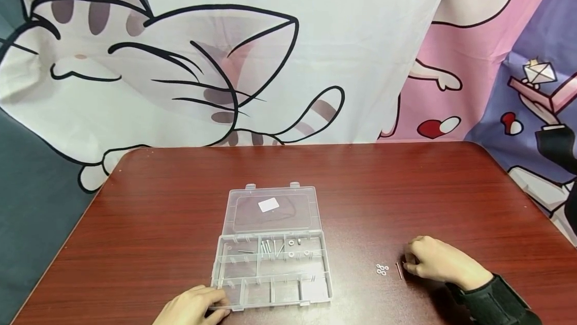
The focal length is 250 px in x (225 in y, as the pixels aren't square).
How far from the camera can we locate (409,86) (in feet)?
1.84

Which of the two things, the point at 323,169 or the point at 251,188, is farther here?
the point at 323,169

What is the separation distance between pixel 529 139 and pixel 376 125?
0.34m

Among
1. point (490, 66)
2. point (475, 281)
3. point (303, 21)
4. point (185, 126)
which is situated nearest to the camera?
point (475, 281)

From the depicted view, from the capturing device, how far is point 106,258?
0.46 meters

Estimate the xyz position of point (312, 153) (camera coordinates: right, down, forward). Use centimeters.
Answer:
(6.8, -2.8, 70.7)

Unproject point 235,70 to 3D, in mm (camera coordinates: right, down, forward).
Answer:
(-110, -213, 526)

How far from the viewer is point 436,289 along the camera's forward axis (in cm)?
40.6

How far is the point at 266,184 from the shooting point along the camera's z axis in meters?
0.59

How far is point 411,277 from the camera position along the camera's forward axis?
0.42 m

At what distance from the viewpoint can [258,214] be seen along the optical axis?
0.53 m

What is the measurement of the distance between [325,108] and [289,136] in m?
0.13

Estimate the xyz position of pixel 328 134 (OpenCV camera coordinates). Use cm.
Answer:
(11.0, -8.5, 67.1)

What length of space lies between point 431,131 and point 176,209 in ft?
2.25

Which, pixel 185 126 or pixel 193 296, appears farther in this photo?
pixel 185 126

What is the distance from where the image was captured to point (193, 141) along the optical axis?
674 millimetres

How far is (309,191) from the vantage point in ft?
1.88

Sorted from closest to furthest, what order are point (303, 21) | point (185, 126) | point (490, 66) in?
point (303, 21), point (490, 66), point (185, 126)

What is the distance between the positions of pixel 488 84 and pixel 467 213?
32.6cm

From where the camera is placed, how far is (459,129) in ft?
2.19

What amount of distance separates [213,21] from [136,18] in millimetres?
130

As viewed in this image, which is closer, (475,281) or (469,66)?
(475,281)

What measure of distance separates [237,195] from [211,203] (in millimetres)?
57
